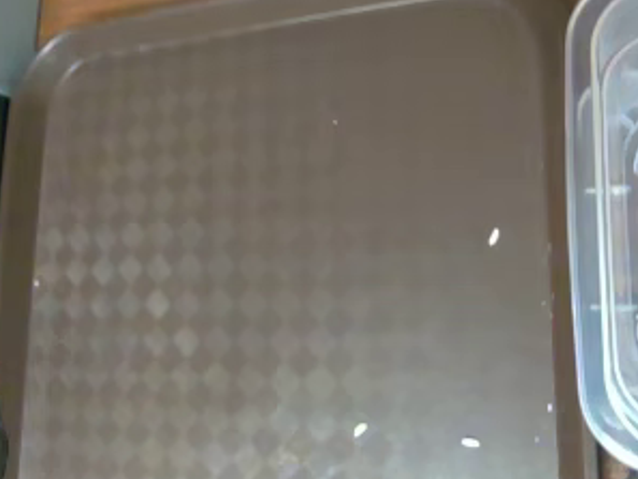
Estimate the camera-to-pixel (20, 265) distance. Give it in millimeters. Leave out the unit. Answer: 386
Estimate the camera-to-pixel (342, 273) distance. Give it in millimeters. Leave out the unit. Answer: 315
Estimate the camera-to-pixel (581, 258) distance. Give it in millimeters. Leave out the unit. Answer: 183
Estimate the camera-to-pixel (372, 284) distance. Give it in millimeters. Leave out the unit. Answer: 308
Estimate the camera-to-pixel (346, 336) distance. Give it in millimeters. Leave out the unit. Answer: 311
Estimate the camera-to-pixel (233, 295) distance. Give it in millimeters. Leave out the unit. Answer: 336
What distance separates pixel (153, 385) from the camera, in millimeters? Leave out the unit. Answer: 348
